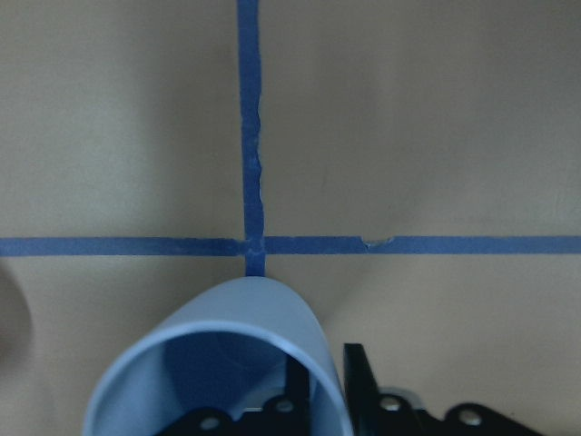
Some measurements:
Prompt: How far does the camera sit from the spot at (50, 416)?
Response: 27.2 centimetres.

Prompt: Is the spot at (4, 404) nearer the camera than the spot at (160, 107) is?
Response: No.

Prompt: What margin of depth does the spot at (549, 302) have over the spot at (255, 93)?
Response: 4.1 centimetres.

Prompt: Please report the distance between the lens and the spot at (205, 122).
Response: 21.3 centimetres.

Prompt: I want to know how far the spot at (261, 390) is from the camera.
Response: 23.0 centimetres.

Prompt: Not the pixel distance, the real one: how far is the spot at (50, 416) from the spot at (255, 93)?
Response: 24.3 centimetres.

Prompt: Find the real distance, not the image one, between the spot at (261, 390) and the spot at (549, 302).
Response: 17.4 centimetres.

